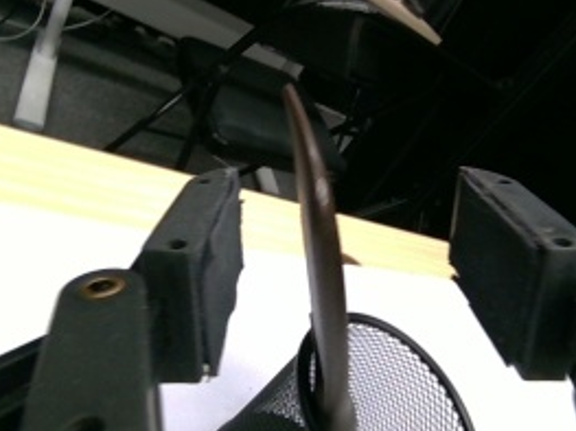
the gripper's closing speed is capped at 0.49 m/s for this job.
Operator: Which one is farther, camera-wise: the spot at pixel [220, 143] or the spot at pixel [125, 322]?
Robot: the spot at pixel [220, 143]
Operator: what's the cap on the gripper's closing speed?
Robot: 0.49 m/s
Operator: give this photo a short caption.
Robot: gripper reaching for a utensil
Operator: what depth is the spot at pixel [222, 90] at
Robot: 40.5 inches
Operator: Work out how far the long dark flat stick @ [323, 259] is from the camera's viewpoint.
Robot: 4.2 inches
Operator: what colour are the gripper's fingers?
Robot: the gripper's fingers are black.
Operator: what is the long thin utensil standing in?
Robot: it's standing in a mesh holder.
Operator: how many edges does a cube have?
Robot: a cube has 12 edges.
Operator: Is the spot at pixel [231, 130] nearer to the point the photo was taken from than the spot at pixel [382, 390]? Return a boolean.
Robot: false
